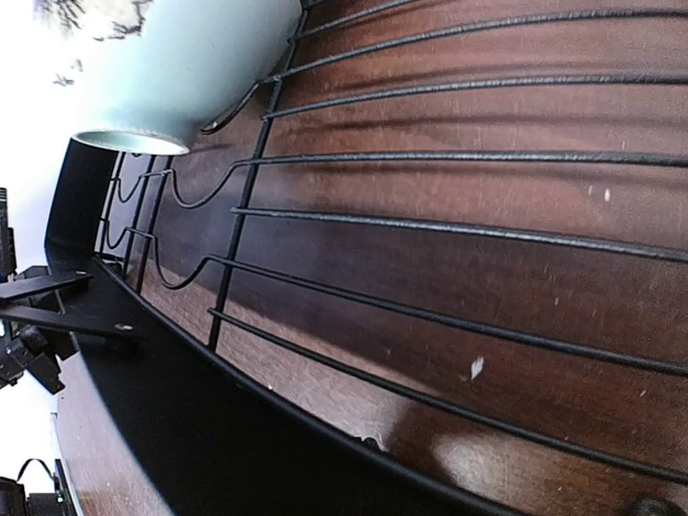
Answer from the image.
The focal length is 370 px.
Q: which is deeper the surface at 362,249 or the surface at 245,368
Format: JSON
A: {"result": "surface at 245,368"}
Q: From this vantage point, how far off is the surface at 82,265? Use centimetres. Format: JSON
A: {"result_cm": 23.1}
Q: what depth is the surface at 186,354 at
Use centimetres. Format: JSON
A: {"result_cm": 12.2}
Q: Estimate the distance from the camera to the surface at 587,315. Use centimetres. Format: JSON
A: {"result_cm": 7.1}
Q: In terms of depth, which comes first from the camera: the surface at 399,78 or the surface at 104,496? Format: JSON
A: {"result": "surface at 399,78"}
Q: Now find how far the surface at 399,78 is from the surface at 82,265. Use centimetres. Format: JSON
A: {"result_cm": 25.0}
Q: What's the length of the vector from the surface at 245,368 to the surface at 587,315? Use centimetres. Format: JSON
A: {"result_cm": 12.3}
